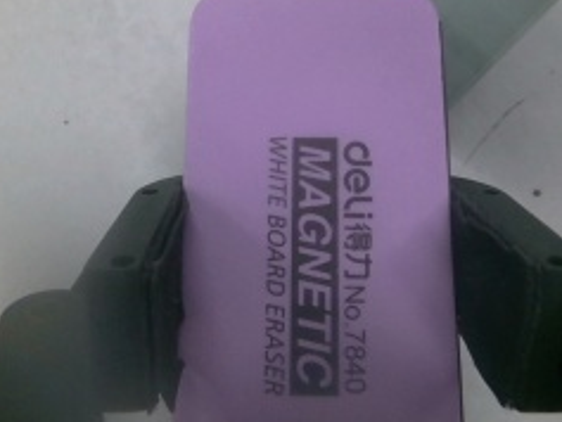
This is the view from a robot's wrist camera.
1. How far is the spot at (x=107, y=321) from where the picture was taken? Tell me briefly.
The spot at (x=107, y=321) is at a depth of 2.8 inches.
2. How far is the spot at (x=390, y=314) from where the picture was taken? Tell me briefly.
The spot at (x=390, y=314) is at a depth of 3.5 inches.
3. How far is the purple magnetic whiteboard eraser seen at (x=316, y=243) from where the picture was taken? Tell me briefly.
The purple magnetic whiteboard eraser seen at (x=316, y=243) is at a depth of 3.5 inches.
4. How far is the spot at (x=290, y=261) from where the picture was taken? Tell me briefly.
The spot at (x=290, y=261) is at a depth of 3.5 inches.
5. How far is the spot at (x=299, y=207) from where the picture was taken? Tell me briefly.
The spot at (x=299, y=207) is at a depth of 3.6 inches.
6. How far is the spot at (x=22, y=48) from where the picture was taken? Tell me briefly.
The spot at (x=22, y=48) is at a depth of 6.2 inches.
